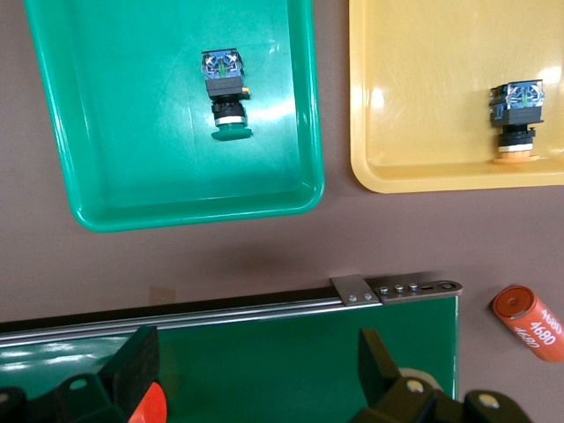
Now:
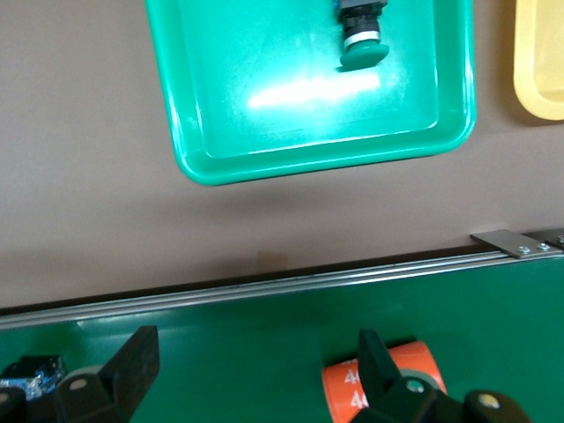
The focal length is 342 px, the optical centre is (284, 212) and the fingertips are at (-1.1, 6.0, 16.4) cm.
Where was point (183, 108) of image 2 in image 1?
[79, 166]
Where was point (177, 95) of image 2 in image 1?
[72, 154]
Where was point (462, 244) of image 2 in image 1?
[322, 285]
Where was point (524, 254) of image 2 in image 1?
[351, 302]
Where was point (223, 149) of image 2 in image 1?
[117, 200]
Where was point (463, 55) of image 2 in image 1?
[312, 138]
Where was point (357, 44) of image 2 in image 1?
[223, 125]
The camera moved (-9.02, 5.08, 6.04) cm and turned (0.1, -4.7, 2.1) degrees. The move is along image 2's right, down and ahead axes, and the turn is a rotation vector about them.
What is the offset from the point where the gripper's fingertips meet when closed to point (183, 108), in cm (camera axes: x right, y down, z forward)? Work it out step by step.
In image 1: (79, 166)
Lens distortion: small
Without the rotation = (79, 166) rotated by (-0.1, 4.7, -2.1) degrees = (114, 175)
Disparity in x = 114 − 183 = -69 px
Pixels from centre = 114 − 284 = -170 px
Depth = (focal length × move right − pixels from centre × move ahead) / disparity = (342 × (-9.02) − (-170) × 6.04) / (-69) = (-3084.84 − (-1026.8)) / (-69) = -2058.04 / (-69) = 29.8 cm
Right of the camera = (x − centre x) × depth / focal length = (183 − 284) × 29.8 / 342 = -8.8 cm
Down from the camera = (y − centre y) × depth / focal length = (108 − 212) × 29.8 / 342 = -9.1 cm
From the fingertips = (right, down, depth) − fingertips = (-8.8, -9.1, 29.8) − (-1.1, 6.0, 16.4) = (-7.7, -15.1, 13.4) cm
Between the fingers? no
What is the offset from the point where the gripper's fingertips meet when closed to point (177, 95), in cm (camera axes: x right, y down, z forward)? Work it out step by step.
In image 1: (72, 154)
Lens distortion: small
Without the rotation = (72, 154) rotated by (-0.1, 4.7, -2.1) degrees = (107, 164)
Disparity in x = 107 − 177 = -70 px
Pixels from centre = 107 − 284 = -177 px
Depth = (focal length × move right − pixels from centre × move ahead) / disparity = (342 × (-9.02) − (-177) × 6.04) / (-70) = (-3084.84 − (-1069.08)) / (-70) = -2015.76 / (-70) = 28.8 cm
Right of the camera = (x − centre x) × depth / focal length = (177 − 284) × 28.8 / 342 = -9.0 cm
Down from the camera = (y − centre y) × depth / focal length = (95 − 212) × 28.8 / 342 = -9.9 cm
From the fingertips = (right, down, depth) − fingertips = (-9.0, -9.9, 28.8) − (-1.1, 6.0, 16.4) = (-7.9, -15.9, 12.4) cm
Between the fingers? no
